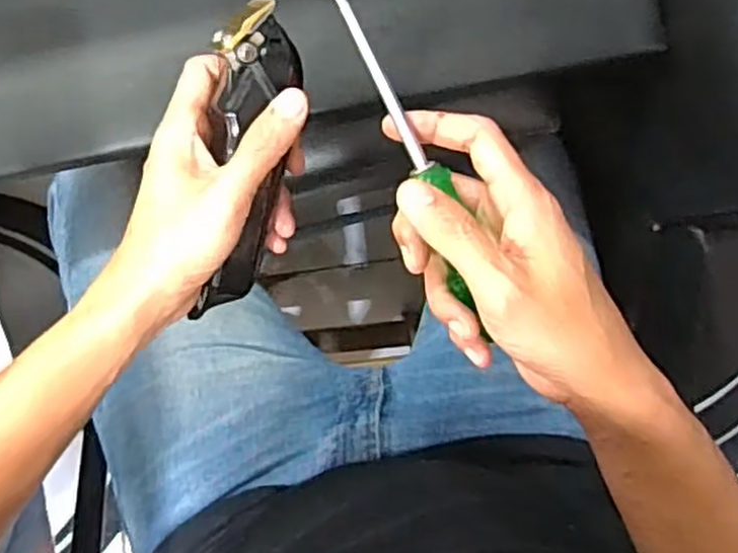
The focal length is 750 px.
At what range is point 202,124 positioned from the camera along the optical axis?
1.308ft

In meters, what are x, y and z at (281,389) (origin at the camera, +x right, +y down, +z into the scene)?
(-0.072, 0.089, 0.636)

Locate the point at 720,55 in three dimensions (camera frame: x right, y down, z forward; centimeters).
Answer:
(25.9, -16.5, 53.6)

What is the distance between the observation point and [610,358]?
0.341 meters

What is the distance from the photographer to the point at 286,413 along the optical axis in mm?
625

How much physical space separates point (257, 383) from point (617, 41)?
0.398m

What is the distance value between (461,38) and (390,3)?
0.061 m

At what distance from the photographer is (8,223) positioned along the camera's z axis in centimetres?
115.1

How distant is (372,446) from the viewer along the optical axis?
23.22 inches

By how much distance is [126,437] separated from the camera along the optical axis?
63.0 cm

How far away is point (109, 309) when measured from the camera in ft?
1.238

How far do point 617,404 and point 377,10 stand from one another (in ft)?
1.144

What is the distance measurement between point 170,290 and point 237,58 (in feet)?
0.404

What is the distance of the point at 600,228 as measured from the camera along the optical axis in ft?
2.539

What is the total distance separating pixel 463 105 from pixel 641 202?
0.681 feet

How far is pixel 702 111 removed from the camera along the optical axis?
0.578m

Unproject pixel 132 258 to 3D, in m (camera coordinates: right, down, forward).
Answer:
(-0.120, -0.011, 0.382)
